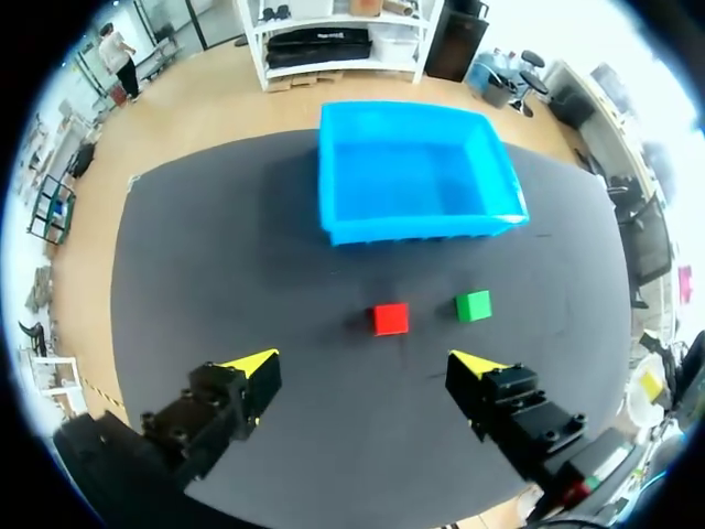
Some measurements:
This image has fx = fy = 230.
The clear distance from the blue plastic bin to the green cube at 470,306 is 0.063 m.
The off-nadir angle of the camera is 13°.
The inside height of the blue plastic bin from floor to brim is 0.069 m.
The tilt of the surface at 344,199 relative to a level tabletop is 2°.
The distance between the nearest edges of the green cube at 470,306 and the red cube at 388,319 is 0.068 m.
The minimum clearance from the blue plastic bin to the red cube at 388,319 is 0.064 m.
